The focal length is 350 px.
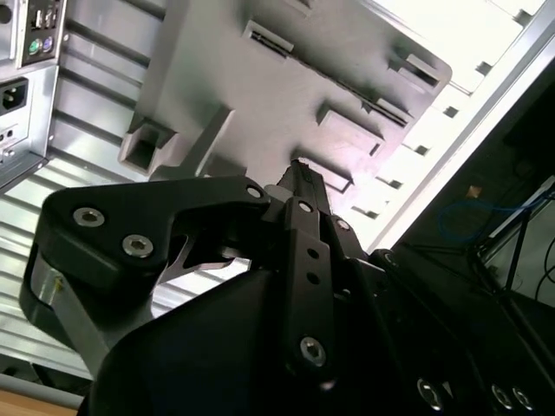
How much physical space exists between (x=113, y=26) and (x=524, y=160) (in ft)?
4.244

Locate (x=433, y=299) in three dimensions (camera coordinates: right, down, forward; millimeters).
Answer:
(51, 30, 110)

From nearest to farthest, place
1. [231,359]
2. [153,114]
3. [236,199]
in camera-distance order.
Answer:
[231,359]
[236,199]
[153,114]

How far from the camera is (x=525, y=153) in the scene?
1.123m

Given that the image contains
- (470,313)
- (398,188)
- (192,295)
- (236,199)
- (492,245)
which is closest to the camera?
(236,199)

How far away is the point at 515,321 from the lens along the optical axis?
1043 mm

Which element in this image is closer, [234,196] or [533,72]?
[234,196]

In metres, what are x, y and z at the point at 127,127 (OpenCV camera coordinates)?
(-0.135, -0.070, 0.310)

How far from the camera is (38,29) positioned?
0.770 ft

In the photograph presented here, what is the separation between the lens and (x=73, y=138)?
317 mm

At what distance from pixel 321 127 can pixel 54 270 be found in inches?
9.86

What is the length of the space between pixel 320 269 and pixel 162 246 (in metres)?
0.041

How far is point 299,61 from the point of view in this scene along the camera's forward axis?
0.262 m

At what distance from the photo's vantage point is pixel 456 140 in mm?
304

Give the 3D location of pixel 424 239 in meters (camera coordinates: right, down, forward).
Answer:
(0.573, 0.134, 1.326)

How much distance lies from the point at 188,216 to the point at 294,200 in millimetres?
42

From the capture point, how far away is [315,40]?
0.854ft

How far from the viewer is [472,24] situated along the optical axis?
0.255 meters

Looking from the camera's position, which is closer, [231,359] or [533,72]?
[231,359]

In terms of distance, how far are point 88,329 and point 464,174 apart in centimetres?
130.8

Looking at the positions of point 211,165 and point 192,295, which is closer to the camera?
point 211,165

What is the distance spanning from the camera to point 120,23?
266 mm

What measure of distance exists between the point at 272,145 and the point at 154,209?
0.225 meters
